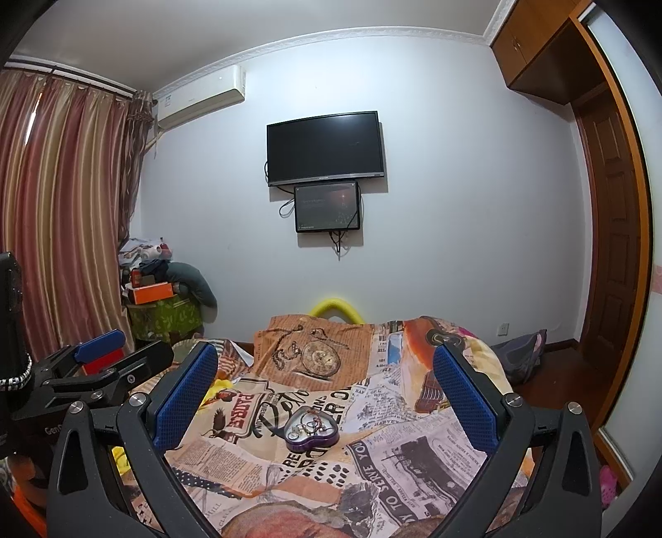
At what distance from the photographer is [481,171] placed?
4.353 feet

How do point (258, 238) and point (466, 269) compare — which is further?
point (258, 238)

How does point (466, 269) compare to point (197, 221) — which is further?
point (197, 221)

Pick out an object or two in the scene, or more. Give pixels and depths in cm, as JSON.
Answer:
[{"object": "dark television", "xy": [326, 148], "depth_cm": 143.6}, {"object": "pale wall", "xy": [455, 166], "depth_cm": 136.0}, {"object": "air conditioner", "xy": [199, 99], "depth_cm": 147.3}, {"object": "small screen", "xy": [327, 208], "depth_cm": 149.8}]

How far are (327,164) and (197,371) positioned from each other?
5.025 feet

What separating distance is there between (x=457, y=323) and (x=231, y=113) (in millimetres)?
2226

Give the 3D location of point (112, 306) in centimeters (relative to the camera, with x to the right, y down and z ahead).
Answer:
(-151.1, 23.3, 137.3)

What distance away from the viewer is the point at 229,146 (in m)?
1.628

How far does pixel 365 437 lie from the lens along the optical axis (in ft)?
1.252

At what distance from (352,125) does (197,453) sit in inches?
65.76

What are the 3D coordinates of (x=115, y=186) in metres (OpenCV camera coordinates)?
(-1.687, -0.708, 1.486)

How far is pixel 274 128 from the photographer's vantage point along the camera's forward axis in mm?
1471

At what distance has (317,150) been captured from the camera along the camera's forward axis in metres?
1.448

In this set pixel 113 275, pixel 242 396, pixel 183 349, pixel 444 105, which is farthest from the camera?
pixel 113 275

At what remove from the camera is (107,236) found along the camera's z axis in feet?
4.516

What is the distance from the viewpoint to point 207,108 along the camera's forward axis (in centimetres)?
157.6

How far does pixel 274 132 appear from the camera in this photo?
147.6 cm

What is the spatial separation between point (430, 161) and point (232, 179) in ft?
4.429
